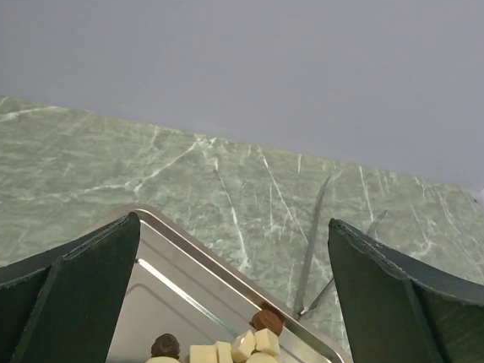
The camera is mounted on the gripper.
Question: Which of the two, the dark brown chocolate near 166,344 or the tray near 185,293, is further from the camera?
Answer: tray

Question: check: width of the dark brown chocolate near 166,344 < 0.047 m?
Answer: yes

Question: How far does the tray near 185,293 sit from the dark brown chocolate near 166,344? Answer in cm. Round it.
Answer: 7

